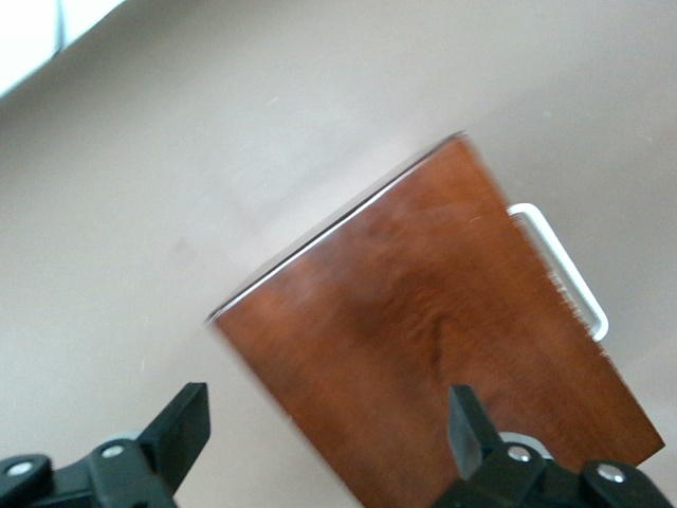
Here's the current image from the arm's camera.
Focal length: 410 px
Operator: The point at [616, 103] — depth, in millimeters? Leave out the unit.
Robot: 529
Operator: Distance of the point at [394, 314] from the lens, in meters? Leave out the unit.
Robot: 0.342
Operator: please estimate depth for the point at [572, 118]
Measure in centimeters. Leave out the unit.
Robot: 53.0
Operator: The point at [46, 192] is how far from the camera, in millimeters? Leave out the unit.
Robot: 526
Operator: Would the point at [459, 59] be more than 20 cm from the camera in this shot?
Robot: Yes
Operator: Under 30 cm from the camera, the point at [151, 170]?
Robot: No
